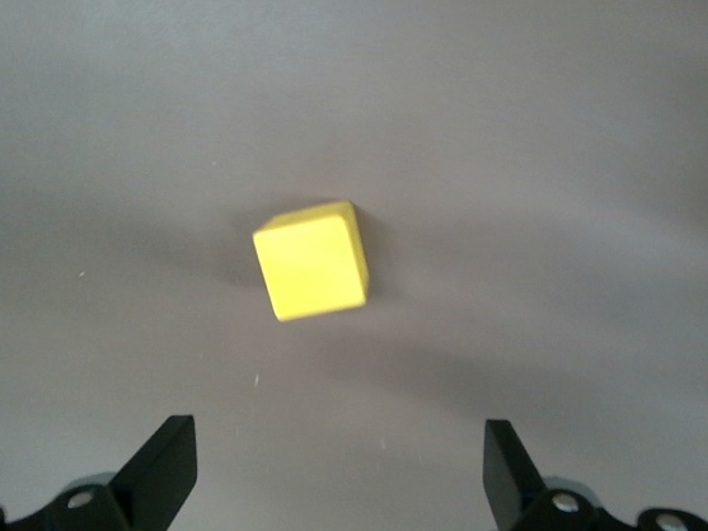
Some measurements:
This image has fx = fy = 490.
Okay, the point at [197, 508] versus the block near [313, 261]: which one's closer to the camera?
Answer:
The block near [313, 261] is closest.
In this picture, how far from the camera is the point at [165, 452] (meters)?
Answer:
Roughly 0.133 meters.
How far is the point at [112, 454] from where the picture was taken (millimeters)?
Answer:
It's 358 millimeters away.
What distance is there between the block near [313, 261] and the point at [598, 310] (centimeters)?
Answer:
It's about 18.6 centimeters.
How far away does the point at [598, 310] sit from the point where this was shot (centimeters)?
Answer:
That's 30.6 centimeters.
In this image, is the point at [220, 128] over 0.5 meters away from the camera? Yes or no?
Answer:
No
